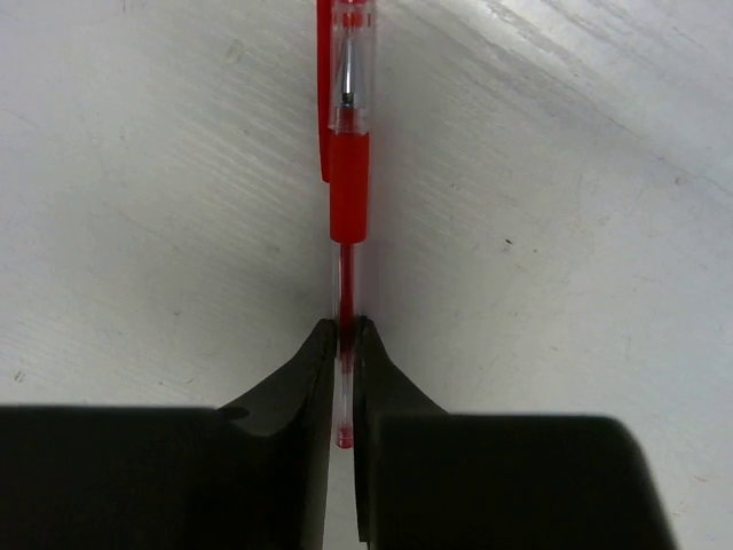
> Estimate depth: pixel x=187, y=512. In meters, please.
Approximately 0.035 meters.
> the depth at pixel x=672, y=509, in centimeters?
Maybe 17.5 centimeters.
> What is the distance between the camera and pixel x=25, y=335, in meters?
Around 0.158 meters.
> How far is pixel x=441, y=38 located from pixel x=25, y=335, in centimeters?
Roughly 16.8 centimeters in a straight line.
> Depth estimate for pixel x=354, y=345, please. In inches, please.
Looks like 5.6 inches.
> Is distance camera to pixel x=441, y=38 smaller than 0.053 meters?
no
